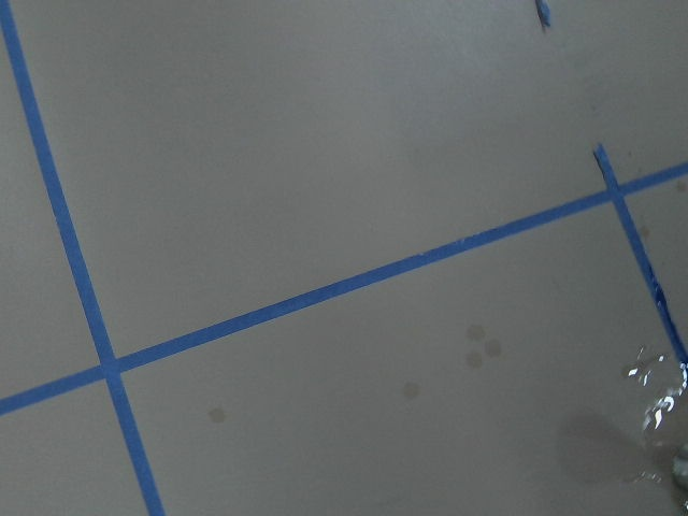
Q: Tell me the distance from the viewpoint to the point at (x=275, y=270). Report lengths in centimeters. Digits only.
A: 36.4
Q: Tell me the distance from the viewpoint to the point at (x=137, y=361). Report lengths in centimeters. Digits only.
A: 34.7
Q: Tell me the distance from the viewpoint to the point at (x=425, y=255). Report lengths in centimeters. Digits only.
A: 37.7
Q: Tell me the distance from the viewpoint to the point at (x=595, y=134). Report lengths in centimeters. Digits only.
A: 40.2
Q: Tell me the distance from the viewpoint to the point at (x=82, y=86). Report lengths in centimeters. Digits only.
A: 36.5
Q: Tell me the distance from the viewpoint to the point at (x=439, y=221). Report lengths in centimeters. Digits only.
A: 38.1
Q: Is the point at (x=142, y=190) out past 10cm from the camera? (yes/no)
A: yes
